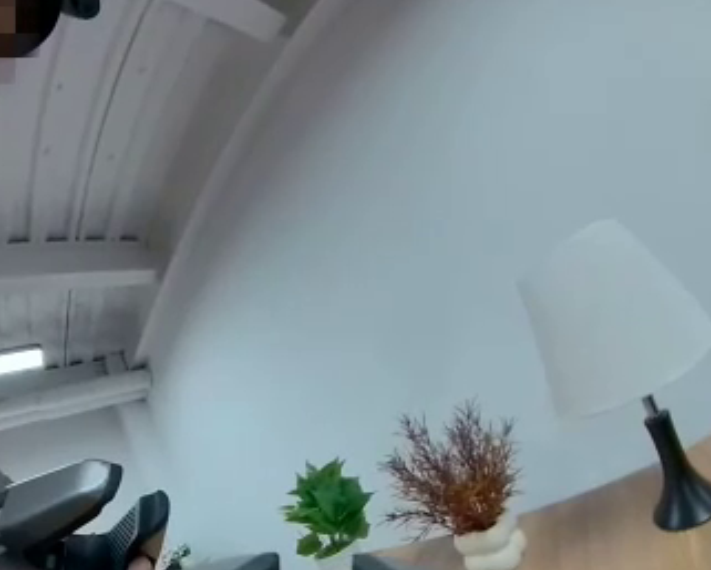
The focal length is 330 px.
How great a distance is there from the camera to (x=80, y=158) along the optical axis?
1610 millimetres

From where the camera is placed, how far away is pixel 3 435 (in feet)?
6.760

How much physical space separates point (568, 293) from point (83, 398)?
3.758m

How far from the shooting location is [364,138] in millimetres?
1360

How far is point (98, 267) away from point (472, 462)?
8.026 feet

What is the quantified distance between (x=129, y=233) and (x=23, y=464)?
2675 millimetres

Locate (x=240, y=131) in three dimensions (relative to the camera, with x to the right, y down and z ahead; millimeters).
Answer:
(-572, -829, 1725)

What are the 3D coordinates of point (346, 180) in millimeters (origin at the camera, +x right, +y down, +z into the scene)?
(-31, -425, 1407)

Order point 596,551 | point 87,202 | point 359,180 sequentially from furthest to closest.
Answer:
point 87,202 > point 359,180 > point 596,551

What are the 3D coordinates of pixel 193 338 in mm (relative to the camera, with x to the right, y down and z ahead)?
(-1151, 335, 2200)

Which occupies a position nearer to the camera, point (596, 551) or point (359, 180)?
point (596, 551)

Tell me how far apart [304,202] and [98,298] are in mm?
2313

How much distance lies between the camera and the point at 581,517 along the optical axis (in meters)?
0.413

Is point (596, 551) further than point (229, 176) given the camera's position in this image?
No

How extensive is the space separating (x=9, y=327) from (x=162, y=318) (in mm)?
1468

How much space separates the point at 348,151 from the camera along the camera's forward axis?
1.406 m

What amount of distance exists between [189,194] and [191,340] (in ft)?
3.326

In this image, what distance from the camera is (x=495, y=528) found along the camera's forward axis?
1.303ft

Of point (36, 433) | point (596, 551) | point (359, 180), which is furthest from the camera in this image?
point (36, 433)

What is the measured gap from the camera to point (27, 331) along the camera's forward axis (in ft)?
7.266

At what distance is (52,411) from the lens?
89.82 inches

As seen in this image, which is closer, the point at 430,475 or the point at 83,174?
the point at 430,475

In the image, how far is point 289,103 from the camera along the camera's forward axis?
64.00 inches
